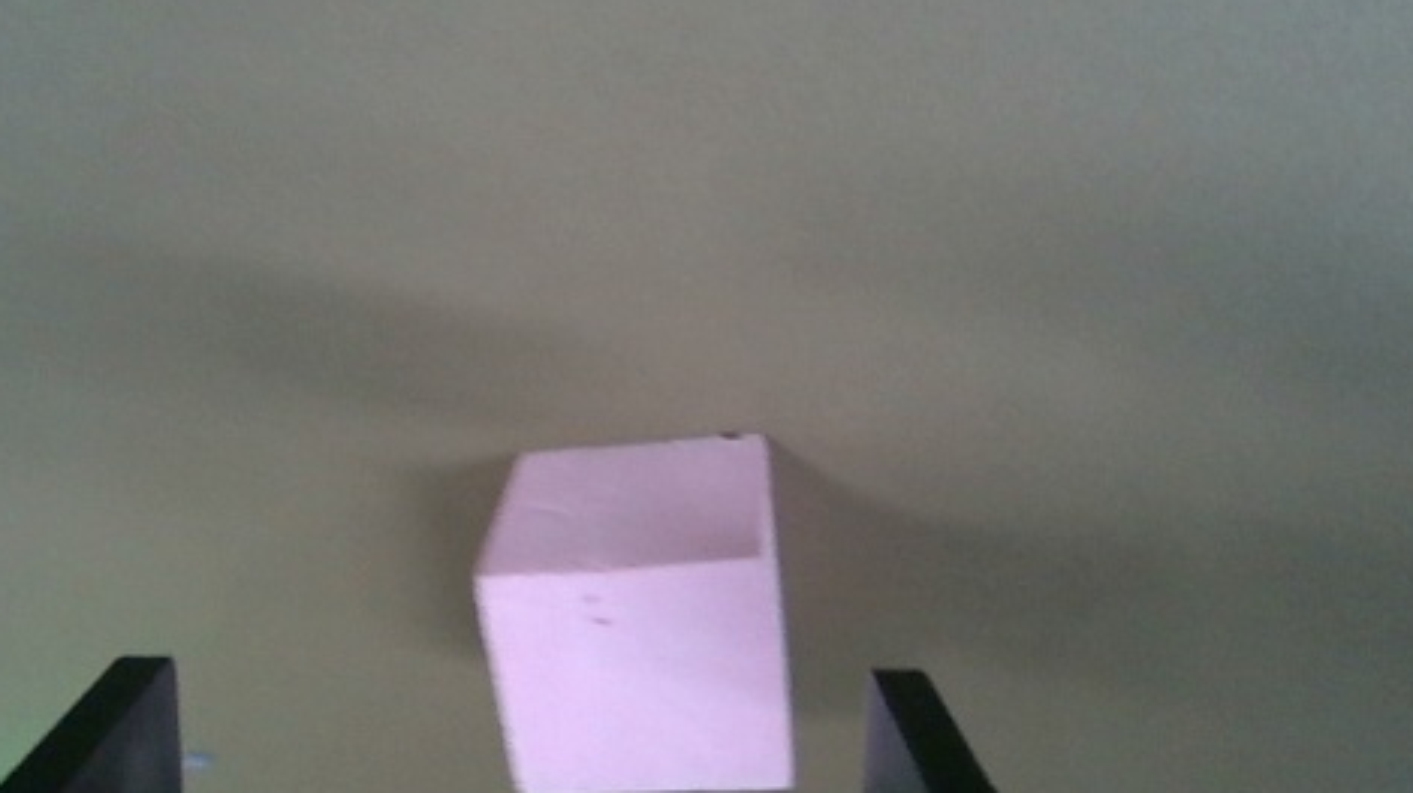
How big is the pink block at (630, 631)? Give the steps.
Physical size: about 8.0 cm
Endpoints: (616, 449), (644, 791)
Size in the image = sqrt((644 - 616)^2 + (791 - 449)^2) = 343 px
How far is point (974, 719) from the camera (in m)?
0.315
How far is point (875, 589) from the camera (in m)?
0.307
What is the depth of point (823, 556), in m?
0.305
